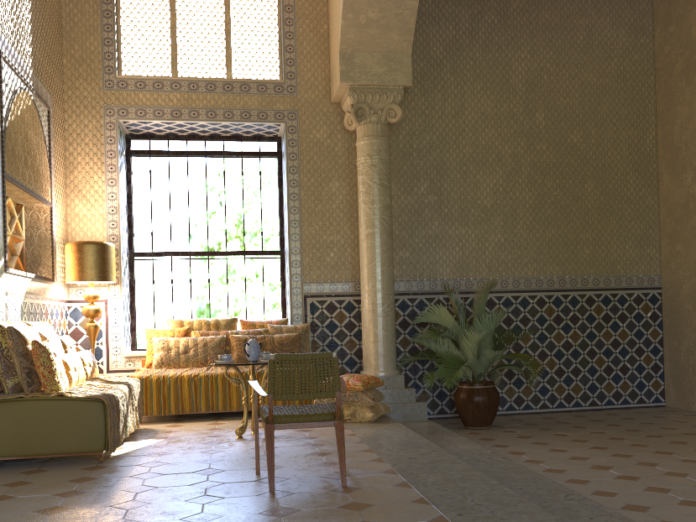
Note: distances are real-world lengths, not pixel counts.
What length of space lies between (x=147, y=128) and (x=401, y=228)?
485cm

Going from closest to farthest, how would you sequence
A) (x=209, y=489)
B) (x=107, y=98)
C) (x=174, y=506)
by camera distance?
(x=174, y=506)
(x=209, y=489)
(x=107, y=98)

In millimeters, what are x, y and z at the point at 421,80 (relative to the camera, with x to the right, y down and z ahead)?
(1349, -3279, 13753)

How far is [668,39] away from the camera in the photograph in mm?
14052

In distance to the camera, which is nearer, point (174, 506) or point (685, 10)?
point (174, 506)

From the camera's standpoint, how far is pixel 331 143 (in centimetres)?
1340

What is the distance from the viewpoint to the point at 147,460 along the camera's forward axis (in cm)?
815

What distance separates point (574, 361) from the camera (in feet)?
45.2

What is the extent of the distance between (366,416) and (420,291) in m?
3.52

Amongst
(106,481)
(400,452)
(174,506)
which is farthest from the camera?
(400,452)

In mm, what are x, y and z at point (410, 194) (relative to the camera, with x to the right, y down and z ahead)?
(1127, -1202, 13541)

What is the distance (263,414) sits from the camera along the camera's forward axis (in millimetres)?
6866

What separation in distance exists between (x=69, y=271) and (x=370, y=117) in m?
5.41

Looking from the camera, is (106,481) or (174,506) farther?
(106,481)

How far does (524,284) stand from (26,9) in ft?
30.0

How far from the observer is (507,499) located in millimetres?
5865

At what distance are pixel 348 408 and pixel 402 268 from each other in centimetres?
352

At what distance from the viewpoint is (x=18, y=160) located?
32.2 feet

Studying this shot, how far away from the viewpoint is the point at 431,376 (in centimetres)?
1187

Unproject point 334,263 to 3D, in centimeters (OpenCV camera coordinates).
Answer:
(-24, 6, 1323)

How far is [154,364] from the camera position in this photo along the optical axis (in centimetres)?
1191

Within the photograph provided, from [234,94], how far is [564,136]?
6.14 meters

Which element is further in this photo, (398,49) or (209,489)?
(398,49)
